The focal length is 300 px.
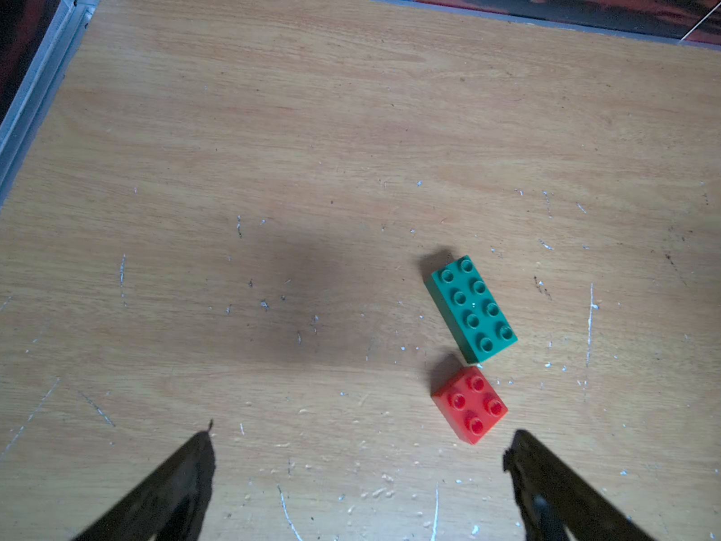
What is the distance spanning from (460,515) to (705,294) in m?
0.259

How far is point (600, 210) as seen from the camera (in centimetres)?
26.7

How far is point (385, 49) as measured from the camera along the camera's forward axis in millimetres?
303

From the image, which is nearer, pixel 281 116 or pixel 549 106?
pixel 281 116

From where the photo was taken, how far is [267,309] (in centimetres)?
21.4

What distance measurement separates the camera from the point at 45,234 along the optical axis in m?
0.216

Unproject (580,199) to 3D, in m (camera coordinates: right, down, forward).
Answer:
(0.191, -0.057, 0.269)

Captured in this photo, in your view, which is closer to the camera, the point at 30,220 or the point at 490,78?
the point at 30,220

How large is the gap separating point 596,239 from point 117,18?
47.6 centimetres

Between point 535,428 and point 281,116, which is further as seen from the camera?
point 281,116

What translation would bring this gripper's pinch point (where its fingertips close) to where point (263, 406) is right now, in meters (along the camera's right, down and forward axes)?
(-0.061, 0.032, 0.101)

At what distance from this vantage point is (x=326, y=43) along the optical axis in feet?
0.978

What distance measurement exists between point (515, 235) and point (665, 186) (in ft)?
0.525

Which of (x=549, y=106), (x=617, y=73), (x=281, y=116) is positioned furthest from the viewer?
(x=617, y=73)

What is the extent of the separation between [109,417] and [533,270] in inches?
12.31

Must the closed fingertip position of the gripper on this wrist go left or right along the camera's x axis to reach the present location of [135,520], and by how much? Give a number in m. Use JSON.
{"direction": "left", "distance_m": 0.045}

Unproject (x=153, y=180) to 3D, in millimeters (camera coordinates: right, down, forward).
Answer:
(-165, -67, 236)

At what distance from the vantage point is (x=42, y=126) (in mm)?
243

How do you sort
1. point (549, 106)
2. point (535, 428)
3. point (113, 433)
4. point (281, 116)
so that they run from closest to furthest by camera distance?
point (113, 433), point (535, 428), point (281, 116), point (549, 106)

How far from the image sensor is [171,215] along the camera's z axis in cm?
22.8

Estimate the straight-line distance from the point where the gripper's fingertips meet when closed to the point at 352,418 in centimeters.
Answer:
11.2

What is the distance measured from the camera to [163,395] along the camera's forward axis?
19.1cm

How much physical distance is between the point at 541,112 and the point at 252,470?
1.211ft

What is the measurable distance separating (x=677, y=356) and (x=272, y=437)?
301mm

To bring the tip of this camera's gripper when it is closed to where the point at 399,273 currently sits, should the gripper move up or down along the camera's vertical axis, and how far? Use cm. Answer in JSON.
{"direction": "up", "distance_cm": 4.9}

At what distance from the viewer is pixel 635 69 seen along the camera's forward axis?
329 millimetres

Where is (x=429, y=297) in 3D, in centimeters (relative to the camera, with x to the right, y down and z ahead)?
(5.1, 1.9, 22.8)
